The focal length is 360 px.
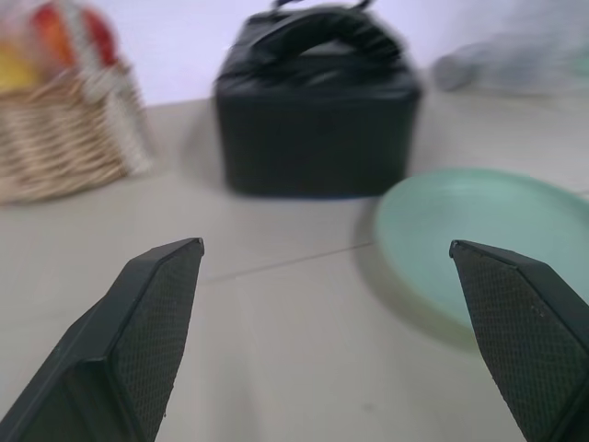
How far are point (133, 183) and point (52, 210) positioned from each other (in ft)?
0.266

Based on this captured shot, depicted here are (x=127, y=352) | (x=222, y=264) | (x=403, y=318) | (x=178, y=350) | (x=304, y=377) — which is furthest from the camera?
(x=222, y=264)

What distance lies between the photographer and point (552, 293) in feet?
0.222

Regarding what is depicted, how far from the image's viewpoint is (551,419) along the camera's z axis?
64mm

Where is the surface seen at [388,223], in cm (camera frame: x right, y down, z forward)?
(7.9, 0.1, 30.5)

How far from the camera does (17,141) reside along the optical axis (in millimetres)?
322

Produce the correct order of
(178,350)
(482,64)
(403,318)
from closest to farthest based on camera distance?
(178,350) → (403,318) → (482,64)

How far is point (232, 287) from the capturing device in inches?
10.84

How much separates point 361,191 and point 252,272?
0.136 m

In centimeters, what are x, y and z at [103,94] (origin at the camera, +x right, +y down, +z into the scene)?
(-17.8, -11.9, 33.5)

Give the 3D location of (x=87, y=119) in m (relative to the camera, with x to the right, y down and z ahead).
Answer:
(-0.196, -0.098, 0.342)

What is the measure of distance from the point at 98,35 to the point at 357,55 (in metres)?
0.249

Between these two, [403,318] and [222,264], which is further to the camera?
[222,264]

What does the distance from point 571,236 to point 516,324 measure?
0.286 meters

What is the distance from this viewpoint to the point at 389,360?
0.222 metres

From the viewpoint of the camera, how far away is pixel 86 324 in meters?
0.061

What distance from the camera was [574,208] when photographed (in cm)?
30.5

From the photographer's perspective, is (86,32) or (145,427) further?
(86,32)

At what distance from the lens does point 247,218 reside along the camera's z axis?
0.343 meters

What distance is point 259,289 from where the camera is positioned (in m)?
0.273

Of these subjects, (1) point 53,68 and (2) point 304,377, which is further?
(1) point 53,68

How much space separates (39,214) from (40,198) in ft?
0.051

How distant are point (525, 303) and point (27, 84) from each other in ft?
1.298
